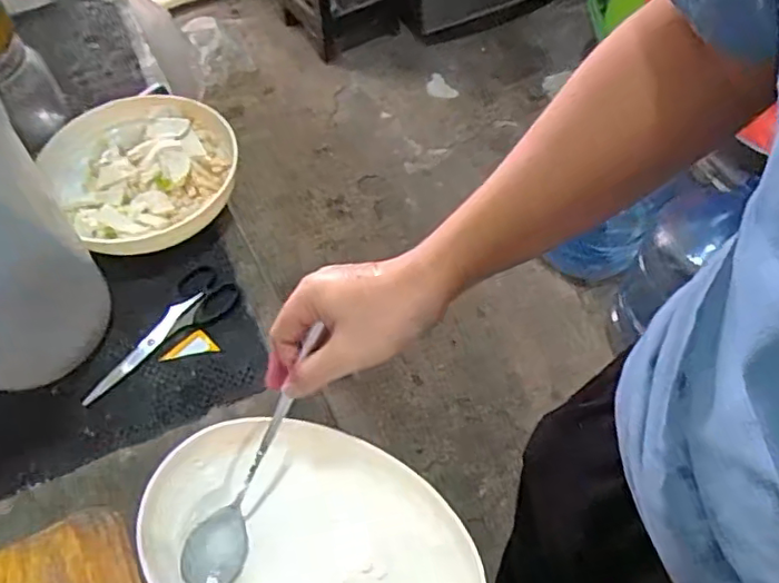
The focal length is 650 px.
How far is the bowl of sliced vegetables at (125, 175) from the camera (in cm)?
62.8
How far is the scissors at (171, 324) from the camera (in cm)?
55.4
